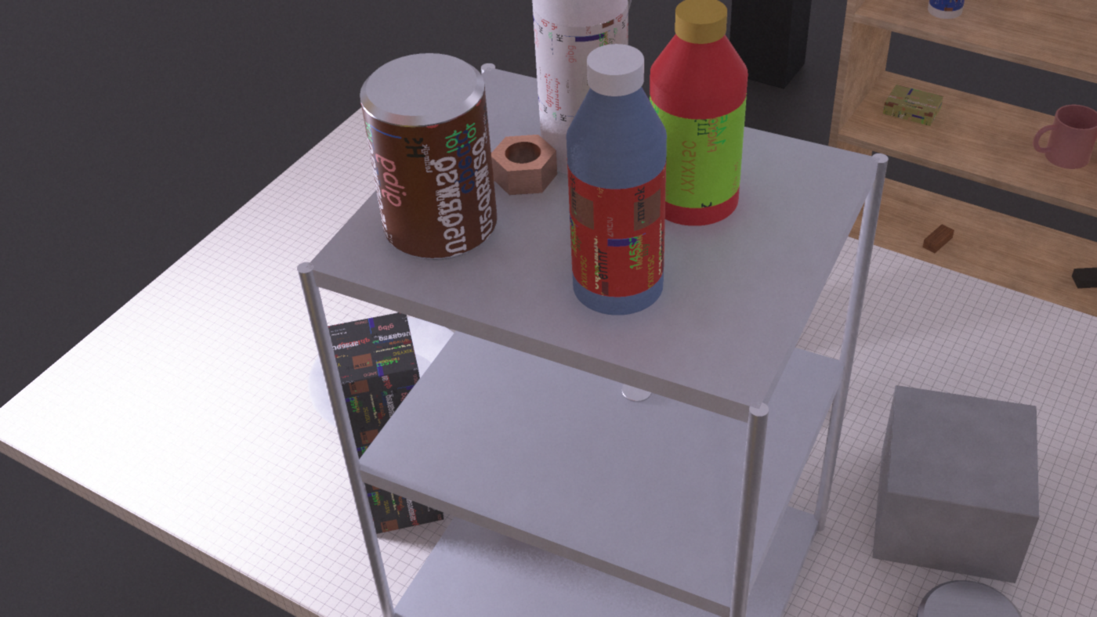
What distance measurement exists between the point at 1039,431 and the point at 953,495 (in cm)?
21.7

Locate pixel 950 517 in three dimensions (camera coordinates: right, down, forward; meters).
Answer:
(0.334, 0.174, 1.046)

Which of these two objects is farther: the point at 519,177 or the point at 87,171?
the point at 87,171

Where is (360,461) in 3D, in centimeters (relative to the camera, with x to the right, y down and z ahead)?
(-14.0, 11.4, 94.0)

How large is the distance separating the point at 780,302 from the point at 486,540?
46.8cm

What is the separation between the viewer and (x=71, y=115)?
10.151 feet

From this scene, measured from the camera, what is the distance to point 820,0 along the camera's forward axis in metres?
3.322

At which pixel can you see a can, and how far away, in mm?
[431, 154], 737 mm

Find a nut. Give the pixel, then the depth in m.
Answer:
(524, 164), 0.832 m

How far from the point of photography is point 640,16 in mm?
3307

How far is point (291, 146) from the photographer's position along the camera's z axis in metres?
2.956

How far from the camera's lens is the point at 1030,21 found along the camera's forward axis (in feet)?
7.234

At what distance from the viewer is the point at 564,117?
82.4 centimetres

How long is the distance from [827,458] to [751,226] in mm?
330

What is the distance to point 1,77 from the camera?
3.234 meters

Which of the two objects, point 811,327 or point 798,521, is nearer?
point 798,521

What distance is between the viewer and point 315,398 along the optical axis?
1.256 m

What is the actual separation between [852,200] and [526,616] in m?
0.465

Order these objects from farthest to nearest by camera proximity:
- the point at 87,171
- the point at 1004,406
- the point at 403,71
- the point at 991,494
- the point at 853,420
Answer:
1. the point at 87,171
2. the point at 853,420
3. the point at 1004,406
4. the point at 991,494
5. the point at 403,71
